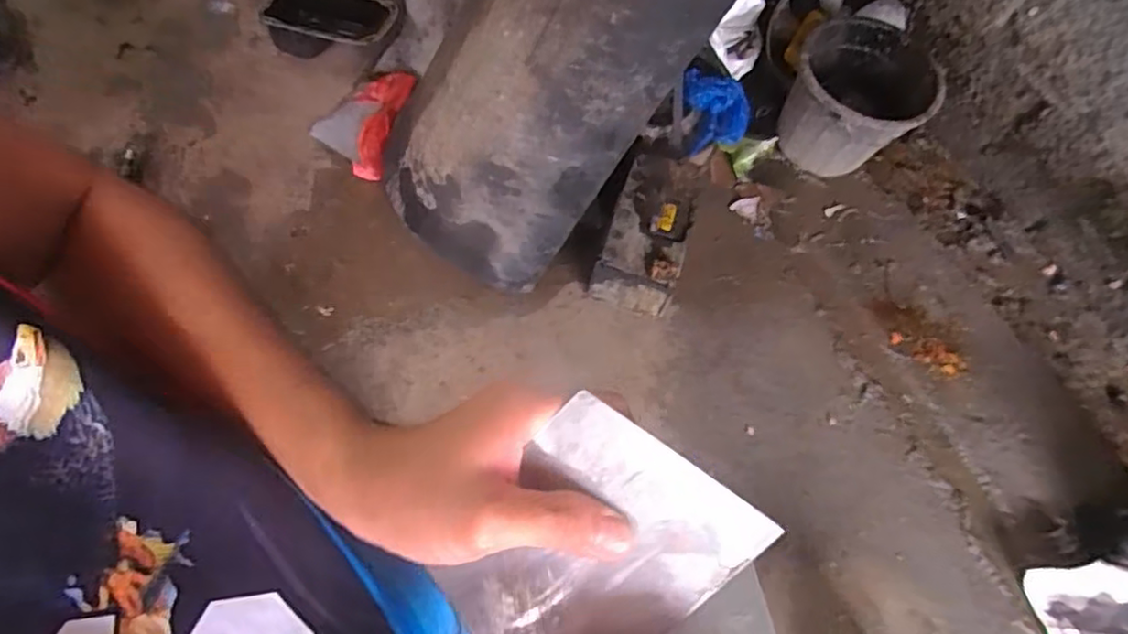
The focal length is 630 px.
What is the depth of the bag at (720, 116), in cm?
146.3
